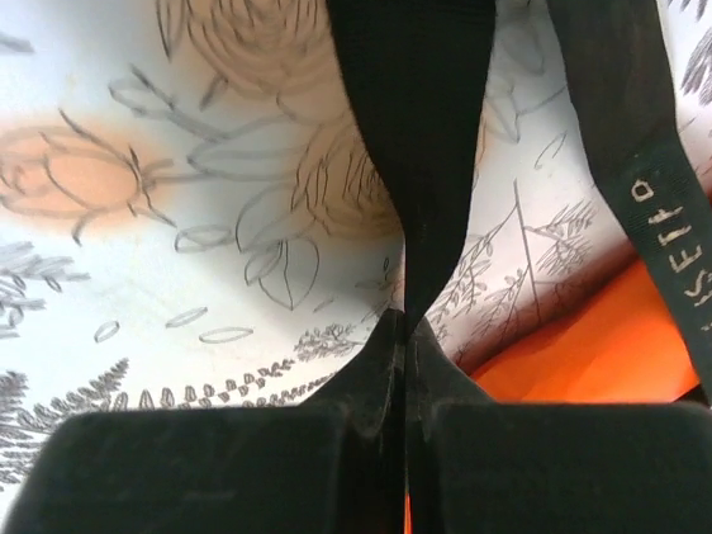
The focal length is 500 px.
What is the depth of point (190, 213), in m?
0.087
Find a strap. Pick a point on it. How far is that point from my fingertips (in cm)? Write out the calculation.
Where the fingertips would meet: at (404, 318), depth ≈ 14.9 cm
Strap: at (601, 0), depth ≈ 9.0 cm
Ahead = object depth - fingertip depth = 9.0 - 14.9 = -5.9 cm
Right of the fingertips ≈ 3.6 cm
Down from the fingertips ≈ -6.6 cm
Total distance = √(ahead² + right² + down²) = √((-5.9)² + 3.6² + (-6.6)²) = 9.6 cm
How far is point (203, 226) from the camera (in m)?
0.091
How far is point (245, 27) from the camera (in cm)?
6.8
